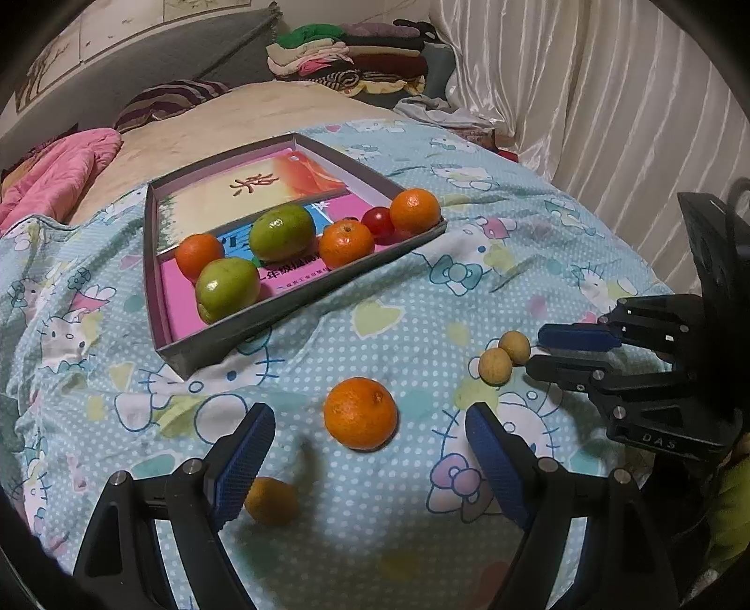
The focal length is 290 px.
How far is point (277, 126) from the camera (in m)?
0.47
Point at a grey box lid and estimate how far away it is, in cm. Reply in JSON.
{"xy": [292, 296], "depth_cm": 16.2}
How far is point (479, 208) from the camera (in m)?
0.28
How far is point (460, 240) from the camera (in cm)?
20.4
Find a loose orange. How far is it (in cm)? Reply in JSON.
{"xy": [360, 413], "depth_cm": 13.3}
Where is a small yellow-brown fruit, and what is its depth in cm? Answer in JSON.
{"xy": [271, 500], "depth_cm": 10.9}
